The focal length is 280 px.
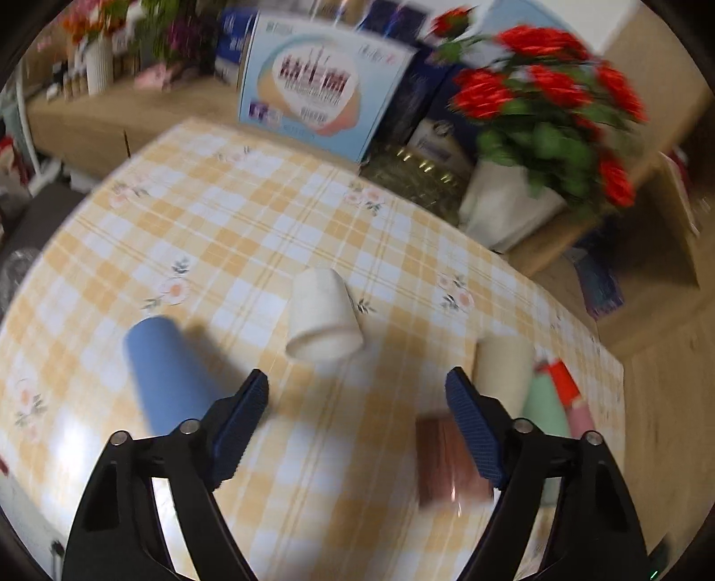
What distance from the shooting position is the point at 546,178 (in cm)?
27.3

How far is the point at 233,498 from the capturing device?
0.531 feet

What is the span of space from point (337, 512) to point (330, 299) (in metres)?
0.187

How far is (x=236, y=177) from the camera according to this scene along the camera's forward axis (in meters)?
0.321

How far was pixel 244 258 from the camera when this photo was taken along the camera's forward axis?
0.271 meters

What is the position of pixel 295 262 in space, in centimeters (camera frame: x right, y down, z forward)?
(-6.5, -3.8, 29.0)

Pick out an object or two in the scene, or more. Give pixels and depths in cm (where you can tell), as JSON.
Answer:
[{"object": "brown cup", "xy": [443, 461]}, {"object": "blue cup", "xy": [168, 373], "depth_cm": 14.2}, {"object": "white cup", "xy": [323, 316], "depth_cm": 20.4}]

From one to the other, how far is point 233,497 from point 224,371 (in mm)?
111

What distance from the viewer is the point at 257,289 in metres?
0.260

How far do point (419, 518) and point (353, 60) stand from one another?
597 millimetres

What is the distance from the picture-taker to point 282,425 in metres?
0.208

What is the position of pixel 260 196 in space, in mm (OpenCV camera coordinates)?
(-121, -127, 318)

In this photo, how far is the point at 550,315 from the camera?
0.432 metres

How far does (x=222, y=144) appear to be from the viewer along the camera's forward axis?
1.135ft

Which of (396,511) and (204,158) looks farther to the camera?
(204,158)

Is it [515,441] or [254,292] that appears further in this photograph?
[254,292]

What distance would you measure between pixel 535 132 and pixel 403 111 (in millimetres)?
350

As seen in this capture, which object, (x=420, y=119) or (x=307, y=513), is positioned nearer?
(x=307, y=513)
